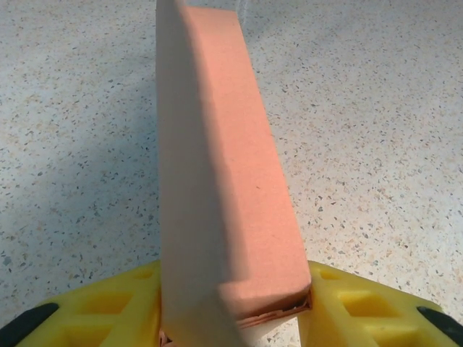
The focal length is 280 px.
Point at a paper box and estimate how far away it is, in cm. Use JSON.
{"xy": [234, 253], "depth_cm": 6.7}
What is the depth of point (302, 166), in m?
0.222
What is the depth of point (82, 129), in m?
0.228
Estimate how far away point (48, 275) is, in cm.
16.3
